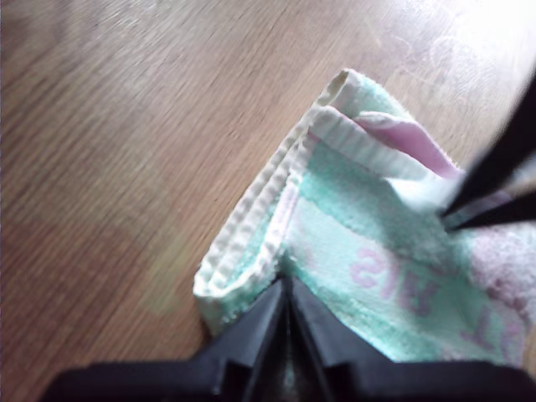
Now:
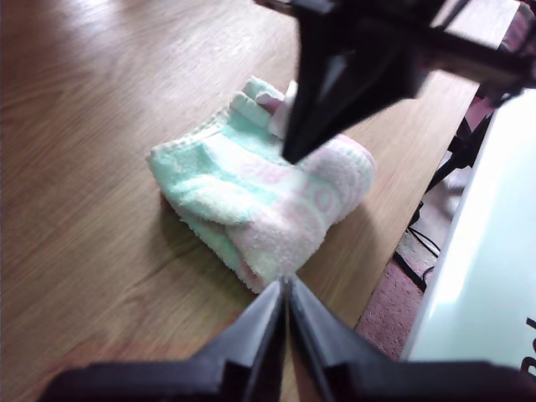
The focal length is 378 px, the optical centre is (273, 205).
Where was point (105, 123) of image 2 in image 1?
[69, 144]
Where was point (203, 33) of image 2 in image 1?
out of view
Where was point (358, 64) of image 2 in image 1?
out of view
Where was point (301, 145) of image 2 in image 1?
moved
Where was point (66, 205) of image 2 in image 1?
[16, 359]
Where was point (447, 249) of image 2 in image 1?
out of view
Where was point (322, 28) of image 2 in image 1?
out of view
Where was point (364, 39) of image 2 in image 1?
out of view
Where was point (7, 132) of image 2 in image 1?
out of view
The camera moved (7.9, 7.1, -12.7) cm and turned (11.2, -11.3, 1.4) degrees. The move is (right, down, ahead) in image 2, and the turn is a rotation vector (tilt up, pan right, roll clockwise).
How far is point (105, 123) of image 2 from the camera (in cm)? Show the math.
Same point in image 1: (69, 144)
Lens distortion: small
Without the rotation = (69, 144) rotated by (-11.2, 11.3, -1.4) degrees = (158, 224)
Shift in y = 224 - 123 = 101 px
Pixels from centre = 224 - 205 = 19 px
Depth = (focal length * move down - pixels from centre * move ahead) / shift = (378 * 7.1 - 19 * (-12.7)) / 101 = (2683.8 - (-241.3)) / 101 = 2925.1 / 101 = 29.0 cm
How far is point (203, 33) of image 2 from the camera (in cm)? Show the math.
Same point in image 1: out of view, so can't triangulate
Estimated depth: about 38.2 cm
